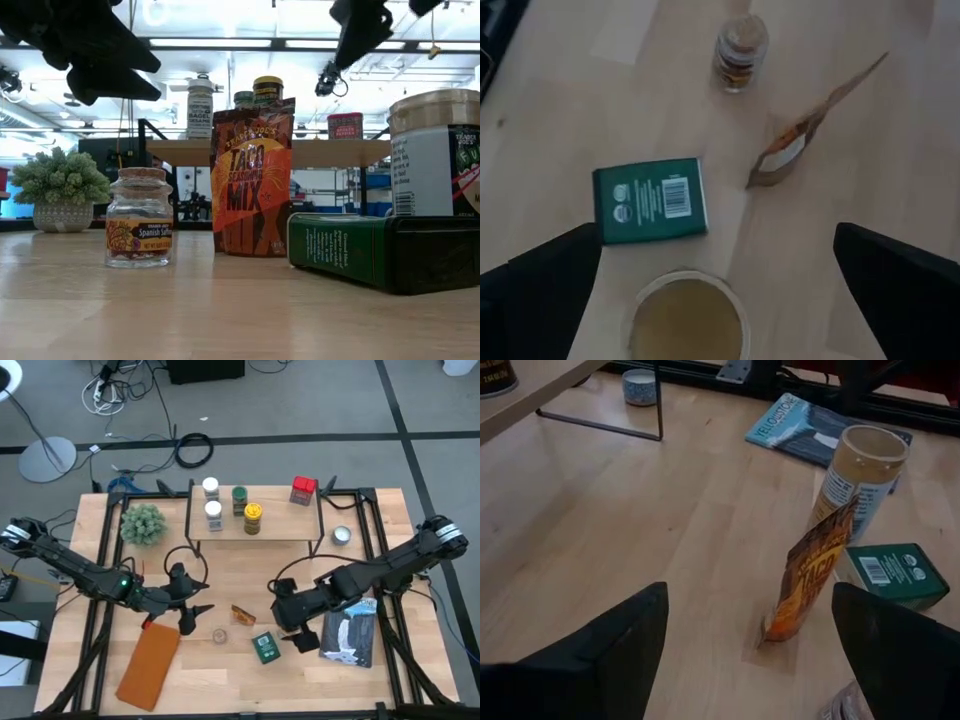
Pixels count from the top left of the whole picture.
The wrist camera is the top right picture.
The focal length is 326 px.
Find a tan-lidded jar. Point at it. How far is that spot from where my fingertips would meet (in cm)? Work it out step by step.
Where the fingertips would meet: pixel (719, 237), depth ≈ 10.9 cm
Tan-lidded jar: pixel (686, 320), depth ≈ 15.2 cm
Ahead = object depth - fingertip depth = 15.2 - 10.9 = 4.3 cm
Right of the fingertips ≈ -1.1 cm
Down from the fingertips ≈ 4.7 cm
Total distance = sqrt(ahead^2 + right^2 + down^2) = sqrt(4.3^2 + (-1.1)^2 + 4.7^2) = 6.5 cm
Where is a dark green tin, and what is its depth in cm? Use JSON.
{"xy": [650, 200], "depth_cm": 24.0}
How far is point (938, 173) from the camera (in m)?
0.280
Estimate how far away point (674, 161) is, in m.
0.247
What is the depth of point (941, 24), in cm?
31.4
